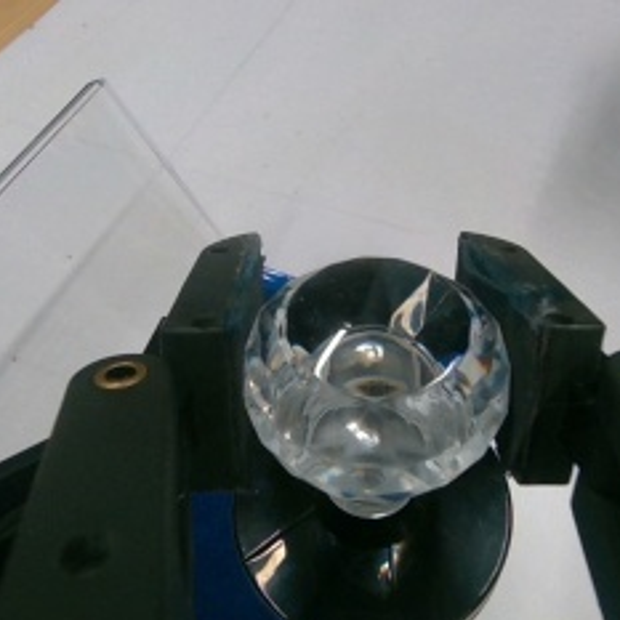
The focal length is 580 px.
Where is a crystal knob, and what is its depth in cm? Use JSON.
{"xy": [373, 355], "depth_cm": 9.7}
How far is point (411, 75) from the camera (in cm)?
31.8
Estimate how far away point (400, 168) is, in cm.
28.0
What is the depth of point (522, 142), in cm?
28.6
